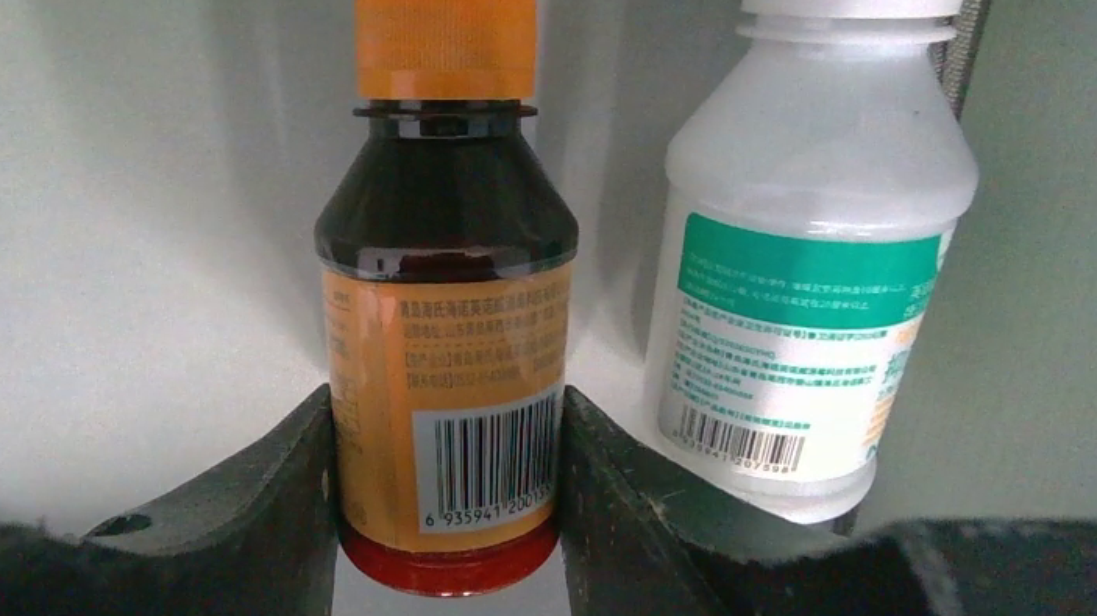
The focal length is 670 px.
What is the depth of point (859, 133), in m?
0.096
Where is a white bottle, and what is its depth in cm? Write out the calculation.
Position in the image: (821, 166)
Edges: (667, 157), (943, 255)
Size in the image = √((943 − 667)² + (255 − 157)²) = 293 px
Actual size ≈ 4.3 cm
Distance = focal length × actual size ÷ size in the image = 670 × 4.3 ÷ 293 = 9.8 cm
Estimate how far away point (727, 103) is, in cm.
10.4
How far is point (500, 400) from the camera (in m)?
0.107
